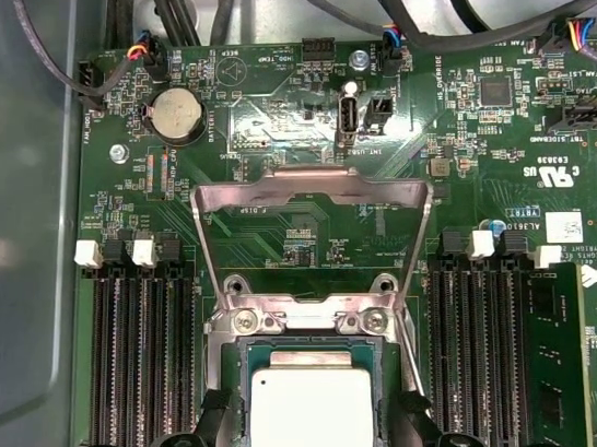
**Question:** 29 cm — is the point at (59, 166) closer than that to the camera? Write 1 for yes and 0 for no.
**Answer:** 1

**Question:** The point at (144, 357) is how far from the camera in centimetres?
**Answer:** 15.7 cm

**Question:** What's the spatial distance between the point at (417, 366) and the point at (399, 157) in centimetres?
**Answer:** 7.7 cm

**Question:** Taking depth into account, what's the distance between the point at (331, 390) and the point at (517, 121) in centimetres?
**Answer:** 12.2 cm

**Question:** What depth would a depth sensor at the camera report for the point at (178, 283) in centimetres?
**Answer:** 15.8 cm

